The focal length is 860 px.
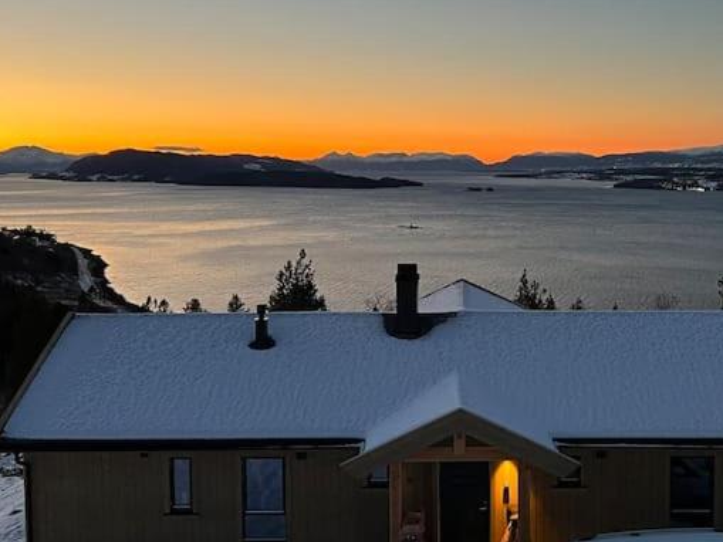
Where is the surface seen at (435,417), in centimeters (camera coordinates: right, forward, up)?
(109, 1257, -214)

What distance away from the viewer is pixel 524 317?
1606 centimetres

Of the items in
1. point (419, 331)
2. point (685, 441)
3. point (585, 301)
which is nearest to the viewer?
point (685, 441)

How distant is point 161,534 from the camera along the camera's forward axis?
14.3 metres

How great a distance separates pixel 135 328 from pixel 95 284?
207 feet

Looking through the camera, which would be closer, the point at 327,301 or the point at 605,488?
the point at 605,488

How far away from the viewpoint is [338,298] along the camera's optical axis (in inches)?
2776

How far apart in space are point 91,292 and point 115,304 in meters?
7.00

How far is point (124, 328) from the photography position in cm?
1662

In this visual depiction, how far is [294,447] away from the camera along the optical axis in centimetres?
1367

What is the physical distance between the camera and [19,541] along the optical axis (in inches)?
658

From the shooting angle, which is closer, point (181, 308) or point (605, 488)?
point (605, 488)

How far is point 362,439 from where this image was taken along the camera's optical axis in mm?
13561

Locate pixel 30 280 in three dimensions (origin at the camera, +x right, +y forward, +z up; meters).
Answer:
(-27.25, 74.93, -0.69)

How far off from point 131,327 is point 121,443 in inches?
122

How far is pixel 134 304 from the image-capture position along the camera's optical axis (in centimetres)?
6929

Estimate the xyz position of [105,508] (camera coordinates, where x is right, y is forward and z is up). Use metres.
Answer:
(-4.02, 14.39, -3.78)

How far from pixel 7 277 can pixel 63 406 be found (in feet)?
203

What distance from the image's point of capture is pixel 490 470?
13914 millimetres

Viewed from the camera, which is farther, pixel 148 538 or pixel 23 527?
pixel 23 527

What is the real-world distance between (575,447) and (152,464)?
22.0ft

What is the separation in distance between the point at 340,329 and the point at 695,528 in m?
7.01

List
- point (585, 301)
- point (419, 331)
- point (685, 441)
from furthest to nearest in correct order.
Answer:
point (585, 301), point (419, 331), point (685, 441)
